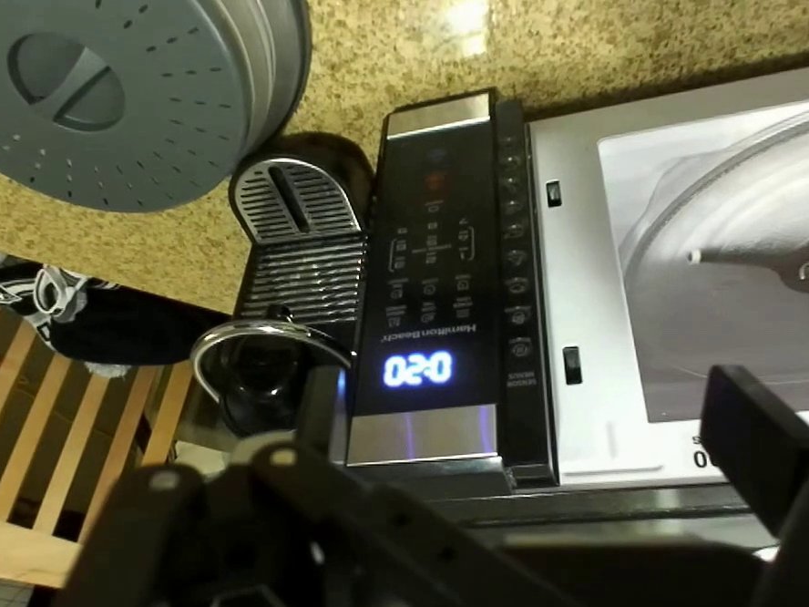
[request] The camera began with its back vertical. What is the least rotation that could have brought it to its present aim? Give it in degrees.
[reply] 39
